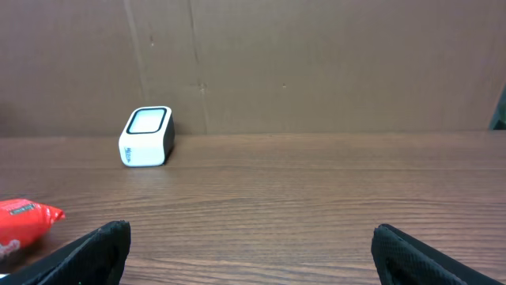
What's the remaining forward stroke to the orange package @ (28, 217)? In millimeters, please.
169 millimeters
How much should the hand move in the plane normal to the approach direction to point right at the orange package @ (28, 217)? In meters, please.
0.271 meters left, then 0.141 meters down
